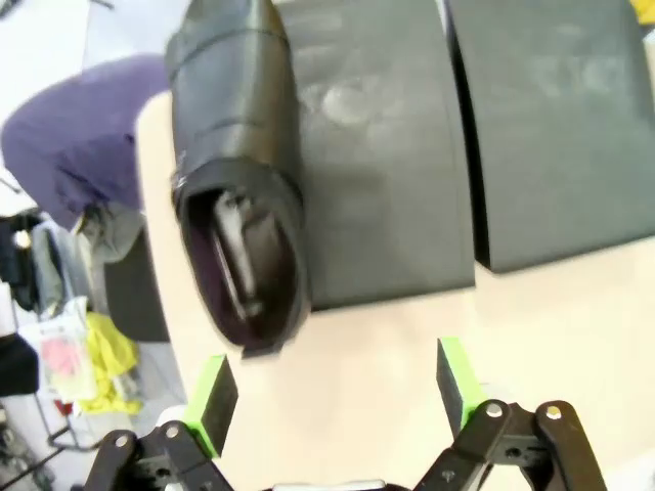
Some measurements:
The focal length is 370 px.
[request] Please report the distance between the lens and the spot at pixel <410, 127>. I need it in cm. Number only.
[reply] 25.6
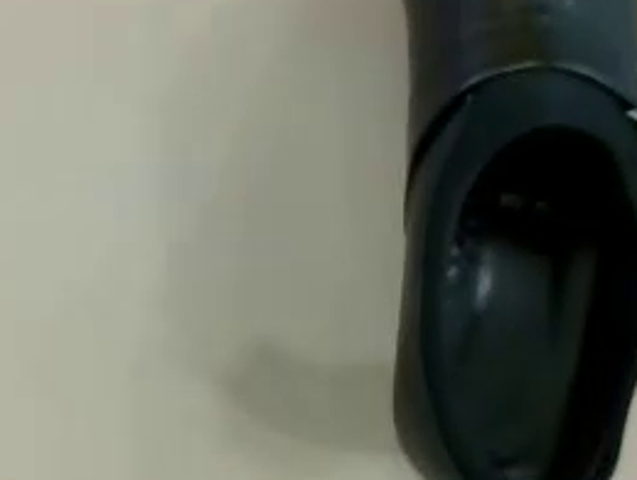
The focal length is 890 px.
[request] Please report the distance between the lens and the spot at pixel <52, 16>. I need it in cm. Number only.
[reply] 30.6
